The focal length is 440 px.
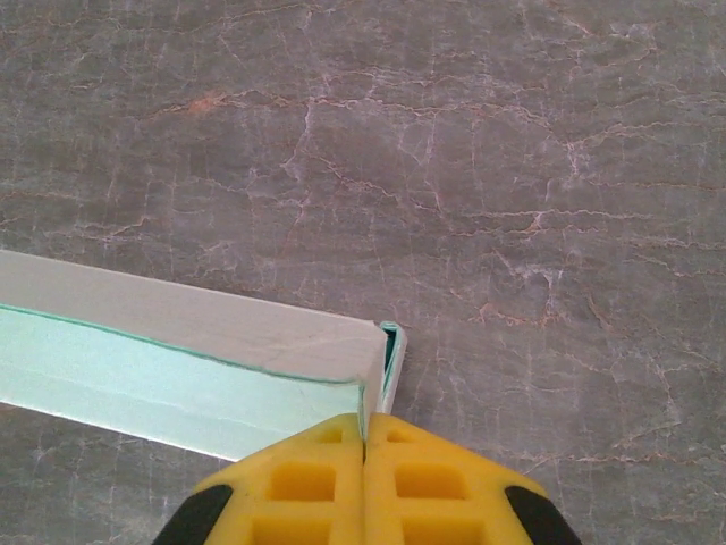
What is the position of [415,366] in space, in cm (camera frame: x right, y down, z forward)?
(2.4, 4.8, 22.0)

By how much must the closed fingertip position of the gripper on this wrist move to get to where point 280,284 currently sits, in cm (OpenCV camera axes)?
(-4.5, -2.7, 13.7)

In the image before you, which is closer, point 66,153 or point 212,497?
point 212,497

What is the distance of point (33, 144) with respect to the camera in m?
0.25

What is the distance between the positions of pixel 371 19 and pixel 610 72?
5.54 inches

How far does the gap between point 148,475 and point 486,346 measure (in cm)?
17.7

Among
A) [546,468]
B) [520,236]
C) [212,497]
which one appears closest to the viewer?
[212,497]

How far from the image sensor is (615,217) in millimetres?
233

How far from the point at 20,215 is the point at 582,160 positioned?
1.013 feet

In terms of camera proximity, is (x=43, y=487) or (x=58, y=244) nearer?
(x=43, y=487)

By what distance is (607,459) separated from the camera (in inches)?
8.24

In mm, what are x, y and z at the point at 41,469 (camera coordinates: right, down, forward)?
(-160, 98, 215)

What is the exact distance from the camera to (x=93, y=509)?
0.691 feet

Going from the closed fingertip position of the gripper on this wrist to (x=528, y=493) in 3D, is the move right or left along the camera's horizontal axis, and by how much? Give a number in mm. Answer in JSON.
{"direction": "right", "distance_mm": 22}

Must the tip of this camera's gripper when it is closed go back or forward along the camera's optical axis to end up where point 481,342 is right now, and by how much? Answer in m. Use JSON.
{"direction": "forward", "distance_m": 0.128}

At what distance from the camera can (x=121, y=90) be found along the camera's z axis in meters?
0.26

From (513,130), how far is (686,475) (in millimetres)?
191

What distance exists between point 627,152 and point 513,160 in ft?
0.21

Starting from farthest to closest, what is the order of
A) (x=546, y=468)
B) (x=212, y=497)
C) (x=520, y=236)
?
(x=520, y=236) → (x=546, y=468) → (x=212, y=497)

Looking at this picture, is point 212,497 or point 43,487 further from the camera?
point 43,487

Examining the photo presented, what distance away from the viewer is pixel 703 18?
255 millimetres

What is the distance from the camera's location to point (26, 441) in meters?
0.22

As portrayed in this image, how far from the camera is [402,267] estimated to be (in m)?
0.23

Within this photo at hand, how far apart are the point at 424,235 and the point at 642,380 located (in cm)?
12.9

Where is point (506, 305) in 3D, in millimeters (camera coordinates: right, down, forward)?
(71, 19, 225)

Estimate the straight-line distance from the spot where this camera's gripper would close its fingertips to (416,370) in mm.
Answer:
130

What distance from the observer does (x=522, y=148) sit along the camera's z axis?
0.793 feet
